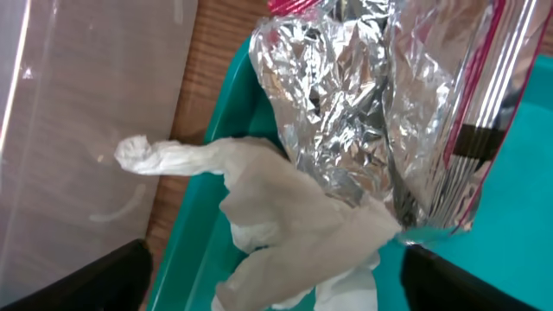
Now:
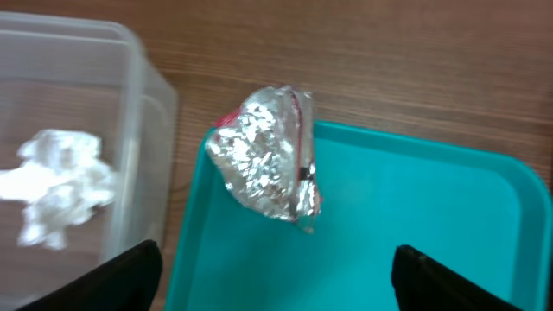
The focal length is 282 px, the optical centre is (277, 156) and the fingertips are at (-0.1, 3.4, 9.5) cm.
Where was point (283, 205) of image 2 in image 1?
[382, 194]
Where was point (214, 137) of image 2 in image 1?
[269, 36]
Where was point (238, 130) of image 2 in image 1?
[315, 29]
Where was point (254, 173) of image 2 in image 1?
[333, 120]
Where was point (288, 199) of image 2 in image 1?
[396, 185]
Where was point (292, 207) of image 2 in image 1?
[402, 204]
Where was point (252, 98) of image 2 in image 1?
out of view
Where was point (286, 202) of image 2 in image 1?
[388, 190]
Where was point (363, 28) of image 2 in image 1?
out of view
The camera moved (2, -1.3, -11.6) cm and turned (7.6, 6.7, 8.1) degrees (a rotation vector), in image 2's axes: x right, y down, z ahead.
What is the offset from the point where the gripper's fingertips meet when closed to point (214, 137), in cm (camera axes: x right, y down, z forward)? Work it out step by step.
Same point in image 1: (269, 36)
Lens distortion: small
Without the rotation = (269, 36) rotated by (-7.6, -6.7, -8.1) degrees = (223, 81)
Disparity in y = 81 - 137 = -56 px
Pixels from centre = 81 - 156 = -75 px
Depth = (focal length * move down - pixels from centre * move ahead) / disparity = (282 * (-1.3) - (-75) * (-11.6)) / (-56) = (-366.6 - 870) / (-56) = -1236.6 / (-56) = 22.1 cm
Right of the camera = (x - centre x) * depth / focal length = (214 - 277) * 22.1 / 282 = -4.9 cm
Down from the camera = (y - centre y) * depth / focal length = (137 - 156) * 22.1 / 282 = -1.5 cm
Offset = (right, down, depth) - fingertips = (-4.9, -1.5, 22.1) - (-0.1, 3.4, 9.5) = (-4.8, -4.9, 12.6) cm
Would the fingertips close on that exact spot? no
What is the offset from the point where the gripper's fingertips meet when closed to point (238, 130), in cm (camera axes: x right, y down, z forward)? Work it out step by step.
Same point in image 1: (315, 29)
Lens distortion: small
Without the rotation = (315, 29) rotated by (-7.6, -6.7, -8.1) degrees = (266, 71)
Disparity in y = 71 - 130 = -59 px
Pixels from centre = 71 - 156 = -85 px
Depth = (focal length * move down - pixels from centre * move ahead) / disparity = (282 * (-1.3) - (-85) * (-11.6)) / (-59) = (-366.6 - 986) / (-59) = -1352.6 / (-59) = 22.9 cm
Right of the camera = (x - centre x) * depth / focal length = (238 - 277) * 22.9 / 282 = -3.2 cm
Down from the camera = (y - centre y) * depth / focal length = (130 - 156) * 22.9 / 282 = -2.1 cm
Offset = (right, down, depth) - fingertips = (-3.2, -2.1, 22.9) - (-0.1, 3.4, 9.5) = (-3.1, -5.5, 13.4) cm
Would the fingertips close on that exact spot? no
